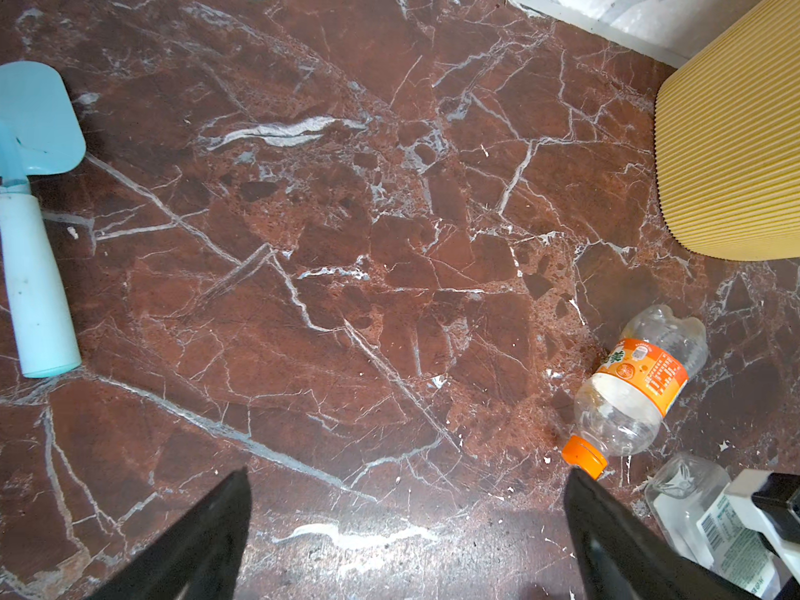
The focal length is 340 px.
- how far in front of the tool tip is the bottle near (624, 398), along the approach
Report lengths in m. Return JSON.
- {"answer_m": 0.147}
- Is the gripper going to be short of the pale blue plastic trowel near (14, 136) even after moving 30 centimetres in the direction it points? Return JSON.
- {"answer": false}
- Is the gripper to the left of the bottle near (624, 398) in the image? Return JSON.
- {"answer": true}
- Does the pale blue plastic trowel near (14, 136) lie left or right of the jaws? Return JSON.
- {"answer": "left"}
